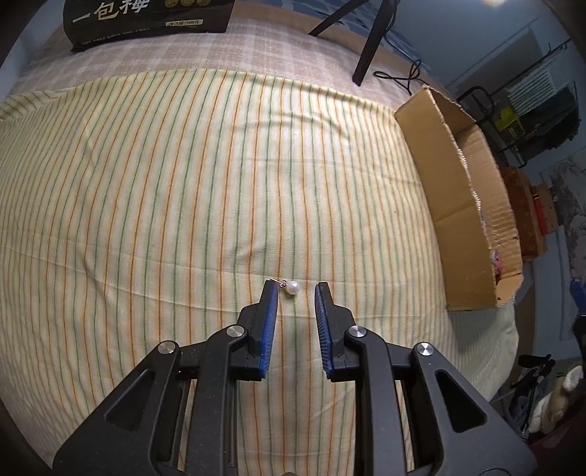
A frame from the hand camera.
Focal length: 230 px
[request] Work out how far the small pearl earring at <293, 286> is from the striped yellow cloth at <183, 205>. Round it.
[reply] 9 centimetres
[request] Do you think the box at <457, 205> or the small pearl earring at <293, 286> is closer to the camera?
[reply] the small pearl earring
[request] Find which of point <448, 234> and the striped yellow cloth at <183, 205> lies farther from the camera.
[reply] point <448, 234>
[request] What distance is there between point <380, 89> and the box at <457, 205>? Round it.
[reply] 21 centimetres
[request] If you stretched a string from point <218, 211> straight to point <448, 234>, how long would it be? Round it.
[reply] 21 centimetres
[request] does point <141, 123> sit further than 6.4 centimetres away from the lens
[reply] yes
